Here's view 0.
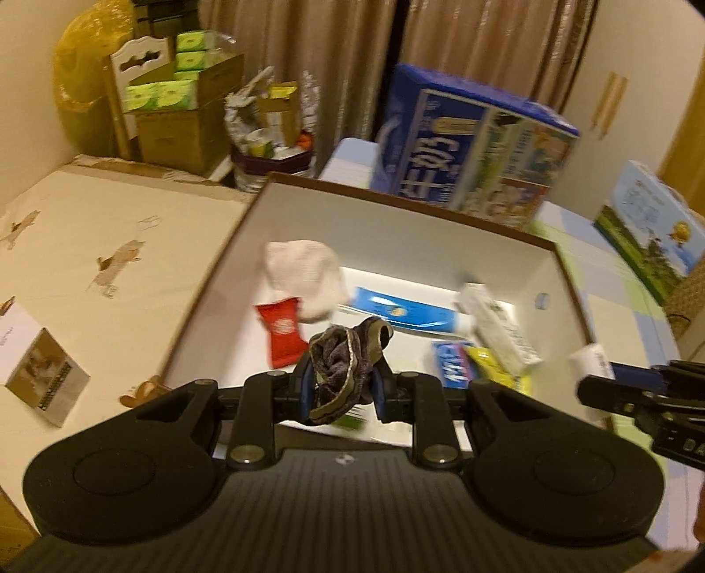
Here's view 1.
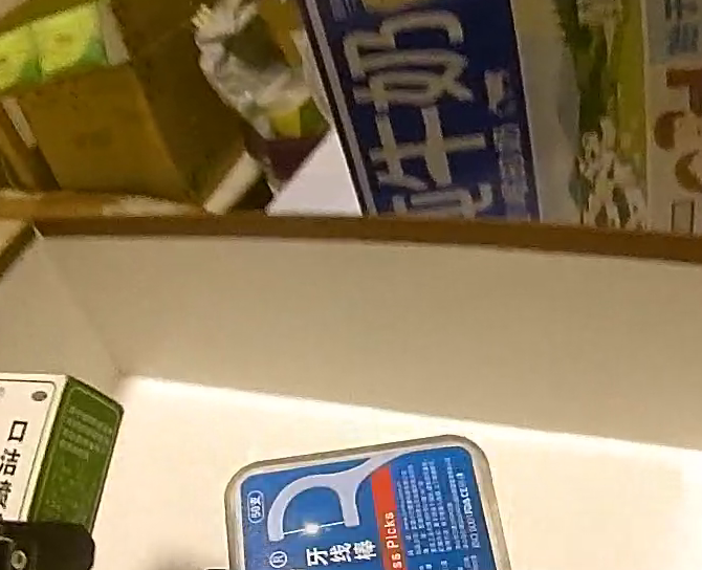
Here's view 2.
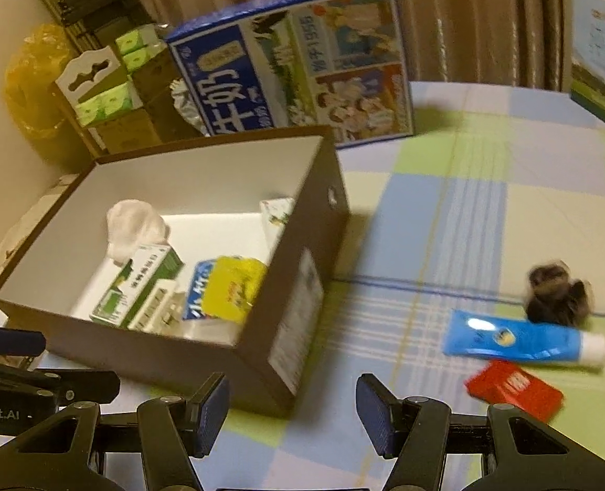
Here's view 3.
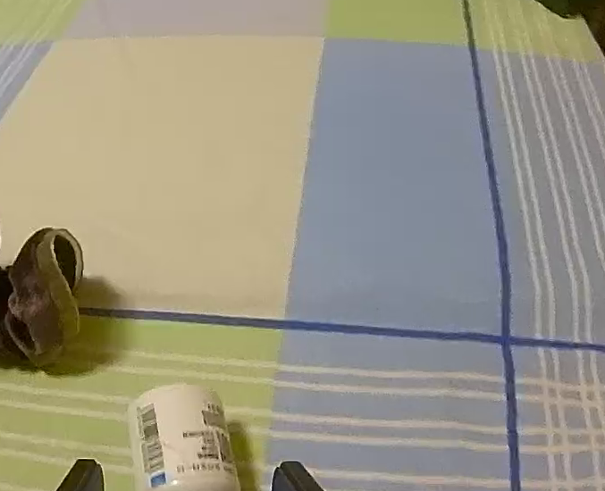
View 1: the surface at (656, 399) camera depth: 303 millimetres.
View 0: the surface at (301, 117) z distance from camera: 1100 millimetres.
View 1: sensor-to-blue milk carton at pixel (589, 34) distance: 334 millimetres.
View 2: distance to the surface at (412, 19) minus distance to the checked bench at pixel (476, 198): 909 millimetres.
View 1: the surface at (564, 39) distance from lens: 338 millimetres.
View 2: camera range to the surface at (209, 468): 274 millimetres.
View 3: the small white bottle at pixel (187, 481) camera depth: 158 millimetres.
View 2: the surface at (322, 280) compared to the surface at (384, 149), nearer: The surface at (322, 280).
